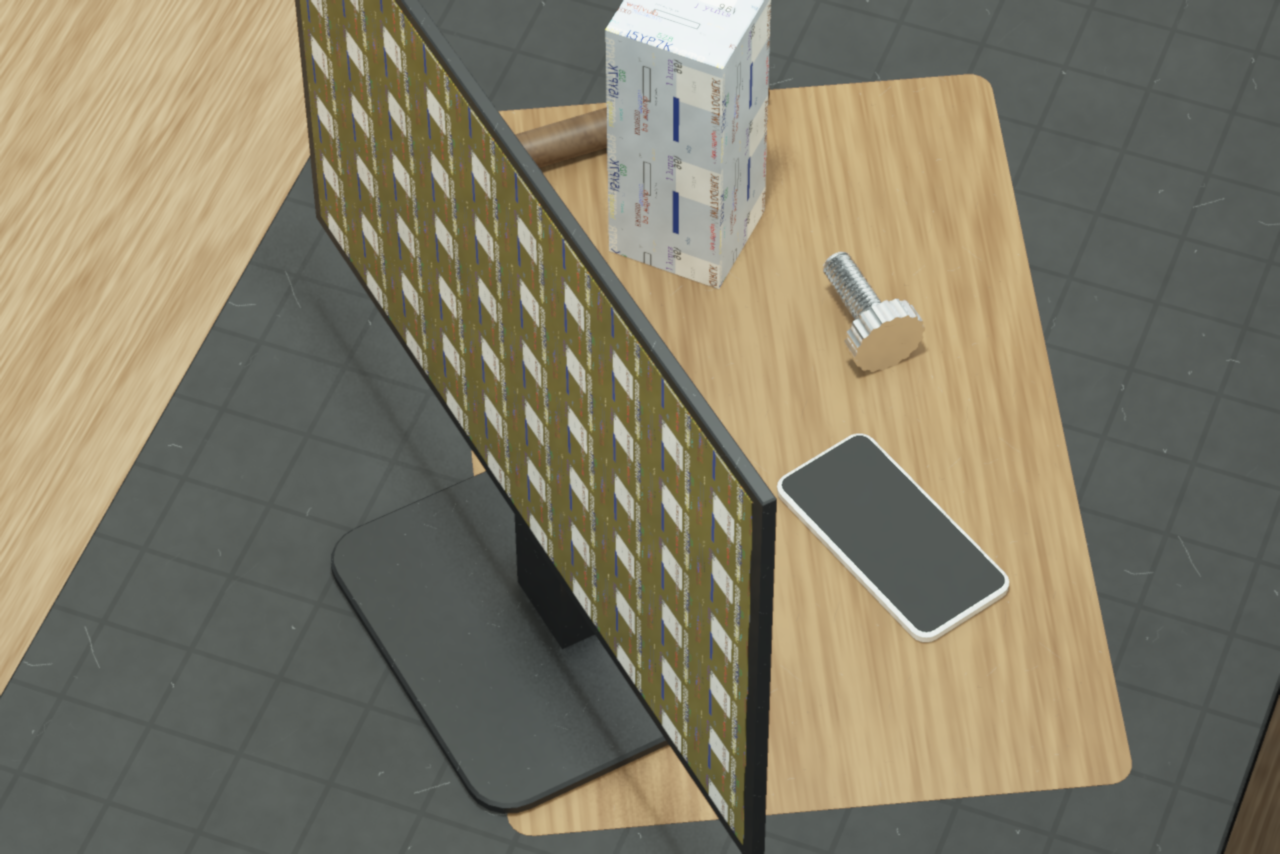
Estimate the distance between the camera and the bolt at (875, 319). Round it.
2.5m.
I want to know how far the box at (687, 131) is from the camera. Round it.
Looks like 2.5m.
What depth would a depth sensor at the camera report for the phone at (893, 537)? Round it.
It's 2.5m away.
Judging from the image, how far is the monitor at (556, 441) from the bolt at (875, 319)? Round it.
They're about 0.4m apart.
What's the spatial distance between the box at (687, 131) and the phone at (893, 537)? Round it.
Somewhere around 0.3m.
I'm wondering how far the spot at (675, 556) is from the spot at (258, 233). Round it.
1.5m or so.
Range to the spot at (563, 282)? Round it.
I'd say 2.1m.
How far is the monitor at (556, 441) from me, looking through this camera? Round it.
It's roughly 2.2m from the lens.
